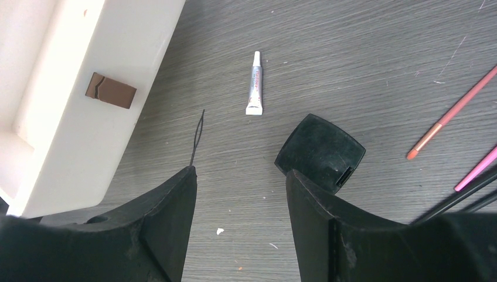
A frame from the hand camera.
Q: Suppose a hand presses on the camera-view left side of the pink pencil near (490, 157) and shoves it sideways; will the pink pencil near (490, 157) go away from the gripper or toward the gripper?
A: away from the gripper
Q: If the gripper swept sideways toward the pink pencil near (490, 157), which of its sides, left or right, would the gripper reach last, as seen from the camera?
A: right
